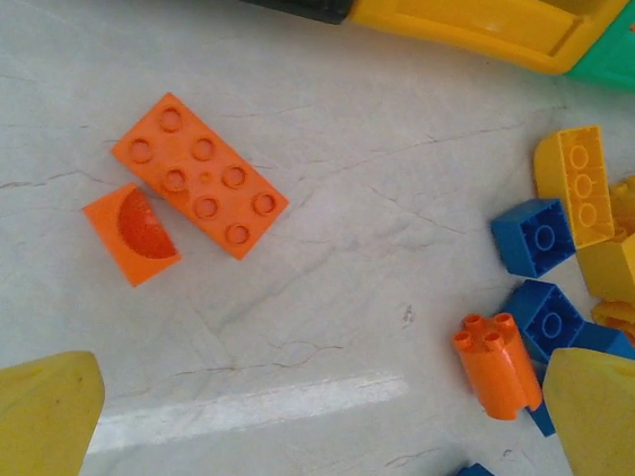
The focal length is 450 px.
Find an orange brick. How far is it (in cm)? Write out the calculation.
Pixel: (171, 148)
Opposite edges: (139, 121), (262, 233)
Apparent span = √((262 − 139)² + (233 − 121)²) = 166 px
True span ≈ 6.3 cm
Distance from the camera = focal length × true span / apparent span = 450 × 6.3 / 166 = 17.1 cm
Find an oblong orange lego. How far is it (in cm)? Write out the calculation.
Pixel: (489, 345)
Opposite edges: (468, 377), (526, 352)
Apparent span = √((526 − 468)² + (377 − 352)²) = 63 px
True span ≈ 3.0 cm
Distance from the camera = focal length × true span / apparent span = 450 × 3.0 / 63 = 21.4 cm
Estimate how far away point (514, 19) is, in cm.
19.7
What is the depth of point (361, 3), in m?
0.175
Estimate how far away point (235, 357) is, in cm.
19.2
